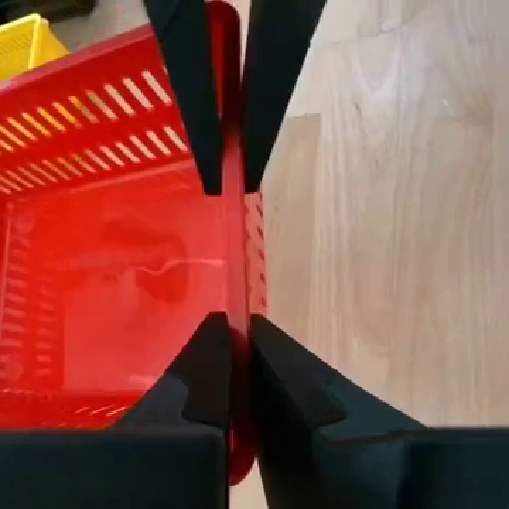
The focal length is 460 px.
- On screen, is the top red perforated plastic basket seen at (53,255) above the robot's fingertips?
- Yes.
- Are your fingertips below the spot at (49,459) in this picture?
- No.
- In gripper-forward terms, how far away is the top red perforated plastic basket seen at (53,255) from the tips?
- Approximately 9.7 cm.
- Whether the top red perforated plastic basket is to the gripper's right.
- No.
